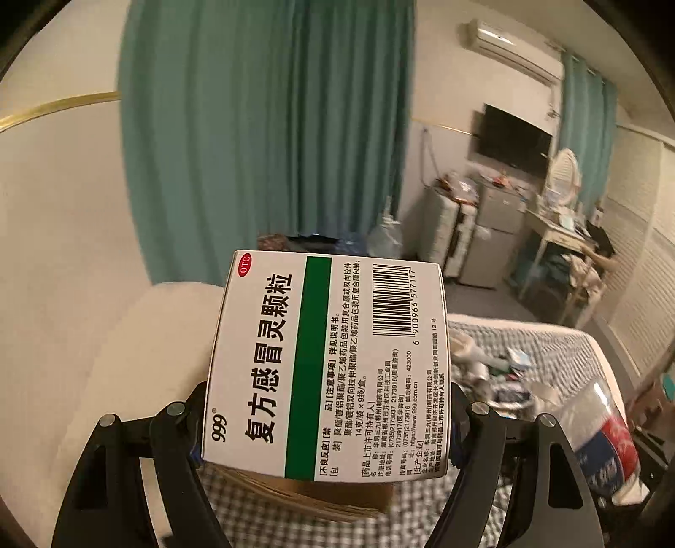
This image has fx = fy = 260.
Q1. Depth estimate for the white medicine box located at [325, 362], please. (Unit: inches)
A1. 3.2 in.

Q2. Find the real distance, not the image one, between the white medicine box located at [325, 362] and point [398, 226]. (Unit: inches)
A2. 63.1 in.

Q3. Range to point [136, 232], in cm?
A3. 58.7 cm.

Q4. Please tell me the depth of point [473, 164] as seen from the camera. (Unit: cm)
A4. 158.5 cm.

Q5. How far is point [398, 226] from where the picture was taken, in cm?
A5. 156.4 cm.

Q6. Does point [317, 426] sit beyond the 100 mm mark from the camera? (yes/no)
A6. No.

